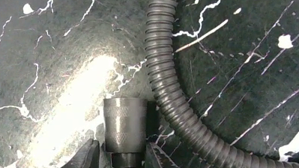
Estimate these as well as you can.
I'm curious how wide the knurled metal nut seen at (x=125, y=125) is. Use a full sentence.
The real width of the knurled metal nut seen at (x=125, y=125) is roughly 1.9cm.
